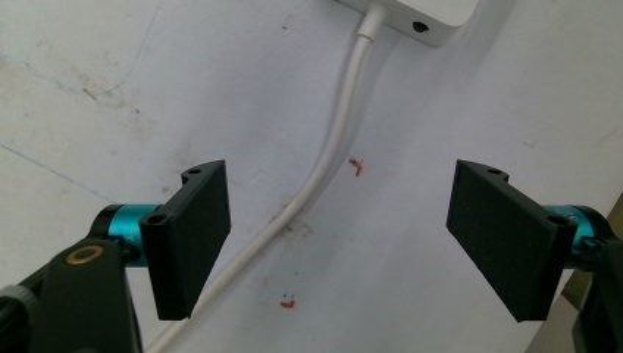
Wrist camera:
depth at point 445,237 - 19.0 centimetres.
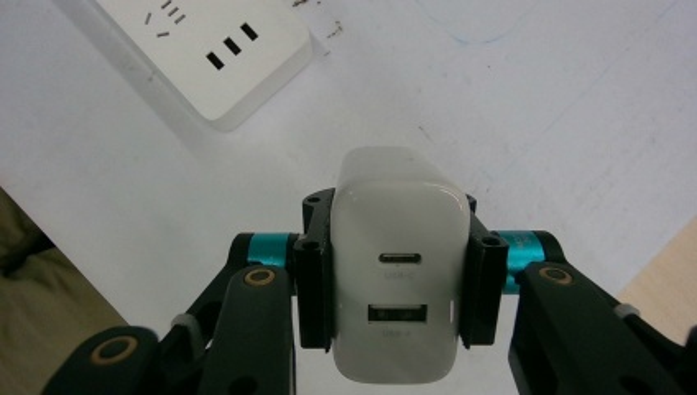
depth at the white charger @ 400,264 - 8.1 centimetres.
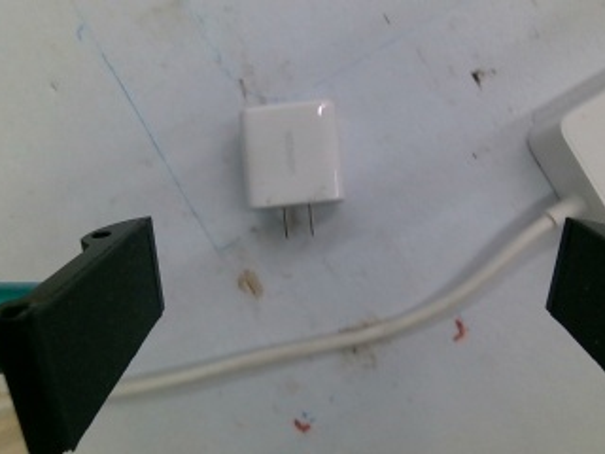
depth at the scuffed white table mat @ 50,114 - 22.5 centimetres.
